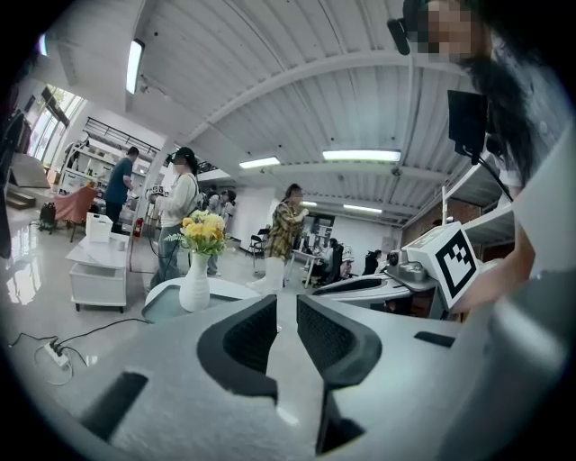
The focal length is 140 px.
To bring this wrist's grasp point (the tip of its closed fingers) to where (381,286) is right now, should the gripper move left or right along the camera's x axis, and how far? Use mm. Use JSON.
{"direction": "right", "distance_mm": 96}

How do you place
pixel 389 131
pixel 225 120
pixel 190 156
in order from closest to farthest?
pixel 190 156
pixel 389 131
pixel 225 120

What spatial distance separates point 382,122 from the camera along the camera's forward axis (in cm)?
141.0

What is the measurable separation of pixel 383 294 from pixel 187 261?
3038 millimetres

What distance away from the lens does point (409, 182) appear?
242.5cm

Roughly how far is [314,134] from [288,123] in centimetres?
50.5

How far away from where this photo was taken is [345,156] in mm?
1976

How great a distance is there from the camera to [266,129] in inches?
89.50

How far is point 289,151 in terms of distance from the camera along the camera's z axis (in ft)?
9.42

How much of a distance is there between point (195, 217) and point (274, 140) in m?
2.88

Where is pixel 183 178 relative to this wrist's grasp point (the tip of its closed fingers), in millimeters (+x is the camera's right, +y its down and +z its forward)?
(-921, -495, 859)

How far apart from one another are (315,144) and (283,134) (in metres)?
0.65

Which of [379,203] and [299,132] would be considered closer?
[299,132]

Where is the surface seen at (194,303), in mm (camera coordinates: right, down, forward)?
(-286, 229, 337)

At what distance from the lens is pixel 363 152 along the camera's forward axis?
175.3cm

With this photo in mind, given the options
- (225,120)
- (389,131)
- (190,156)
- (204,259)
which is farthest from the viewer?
(225,120)

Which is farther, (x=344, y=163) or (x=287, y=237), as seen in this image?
(x=344, y=163)

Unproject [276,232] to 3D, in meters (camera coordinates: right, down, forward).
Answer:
(-0.121, 0.036, 1.433)

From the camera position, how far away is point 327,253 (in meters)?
3.24

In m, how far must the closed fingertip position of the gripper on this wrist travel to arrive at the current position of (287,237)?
1.32

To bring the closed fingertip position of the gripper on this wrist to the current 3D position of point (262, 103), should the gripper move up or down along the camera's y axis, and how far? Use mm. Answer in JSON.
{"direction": "up", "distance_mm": 2042}

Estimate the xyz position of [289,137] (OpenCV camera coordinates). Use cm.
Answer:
(2.3, -182.6, 238.9)

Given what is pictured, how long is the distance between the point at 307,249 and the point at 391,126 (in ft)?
9.45

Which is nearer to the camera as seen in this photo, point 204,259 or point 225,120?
point 204,259

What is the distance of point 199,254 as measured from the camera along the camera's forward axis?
1.194ft

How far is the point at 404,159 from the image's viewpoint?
1908mm

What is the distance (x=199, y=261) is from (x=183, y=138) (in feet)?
14.05
